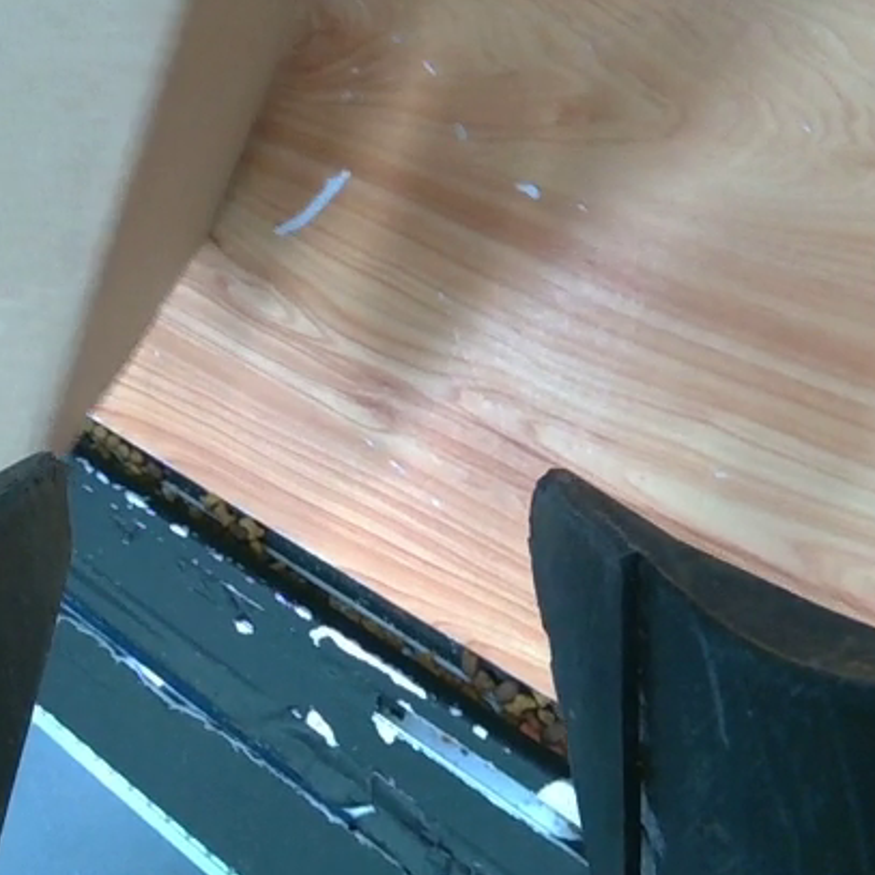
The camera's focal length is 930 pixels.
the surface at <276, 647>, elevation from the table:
0.0 cm
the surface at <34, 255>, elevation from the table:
14.7 cm
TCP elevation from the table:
13.0 cm
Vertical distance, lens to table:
25.0 cm
